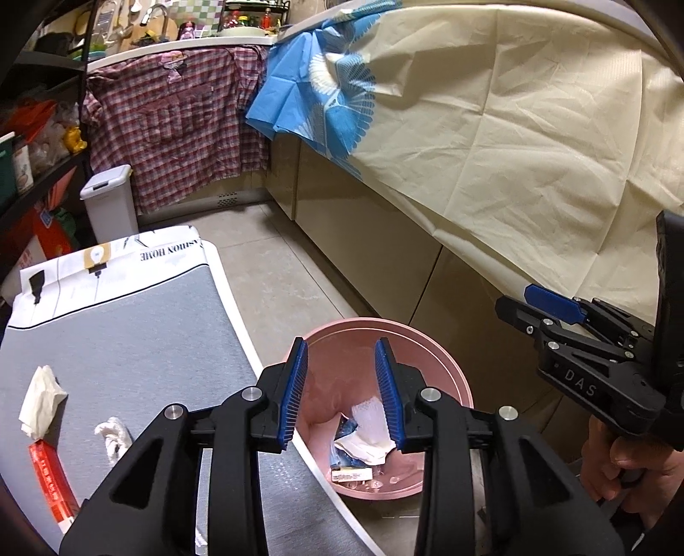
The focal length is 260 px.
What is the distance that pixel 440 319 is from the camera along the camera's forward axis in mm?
463

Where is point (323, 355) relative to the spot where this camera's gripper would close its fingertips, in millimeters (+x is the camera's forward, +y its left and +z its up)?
(244, 28, -78)

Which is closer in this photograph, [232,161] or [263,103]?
[263,103]

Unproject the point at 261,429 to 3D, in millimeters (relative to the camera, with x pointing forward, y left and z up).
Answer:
(65, 24, -44)

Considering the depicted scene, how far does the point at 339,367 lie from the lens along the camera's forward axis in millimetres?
409

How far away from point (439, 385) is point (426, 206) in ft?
0.84

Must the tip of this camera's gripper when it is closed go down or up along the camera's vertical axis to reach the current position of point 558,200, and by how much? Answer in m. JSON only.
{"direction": "up", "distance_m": 0.116}

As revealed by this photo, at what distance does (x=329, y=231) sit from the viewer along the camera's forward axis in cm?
74.1

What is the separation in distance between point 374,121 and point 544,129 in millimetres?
279

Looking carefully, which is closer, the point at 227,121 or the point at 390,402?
the point at 390,402

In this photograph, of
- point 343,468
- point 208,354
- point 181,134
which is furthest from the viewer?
point 181,134

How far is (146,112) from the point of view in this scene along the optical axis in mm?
641

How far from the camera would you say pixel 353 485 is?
363 millimetres

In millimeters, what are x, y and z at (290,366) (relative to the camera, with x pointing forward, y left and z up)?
(96, 20, -34)

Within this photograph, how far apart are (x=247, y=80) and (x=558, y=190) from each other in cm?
107.0

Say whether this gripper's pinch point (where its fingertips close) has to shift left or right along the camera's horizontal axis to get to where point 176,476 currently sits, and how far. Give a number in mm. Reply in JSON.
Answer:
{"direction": "left", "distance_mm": 42}

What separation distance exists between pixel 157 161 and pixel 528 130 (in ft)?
3.79

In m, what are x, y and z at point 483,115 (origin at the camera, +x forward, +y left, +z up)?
(0.251, -0.178, 0.207)

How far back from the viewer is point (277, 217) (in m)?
1.15

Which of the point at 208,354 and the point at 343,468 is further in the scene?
the point at 343,468

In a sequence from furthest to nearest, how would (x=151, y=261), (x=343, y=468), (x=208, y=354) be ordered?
(x=343, y=468) > (x=151, y=261) > (x=208, y=354)

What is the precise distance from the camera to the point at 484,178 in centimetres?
26.9

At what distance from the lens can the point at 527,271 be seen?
9.37 inches

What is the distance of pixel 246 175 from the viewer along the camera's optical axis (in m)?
1.08

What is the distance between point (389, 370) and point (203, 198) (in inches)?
48.41

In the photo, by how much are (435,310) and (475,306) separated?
95 mm

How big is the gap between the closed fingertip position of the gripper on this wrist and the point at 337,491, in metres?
0.18
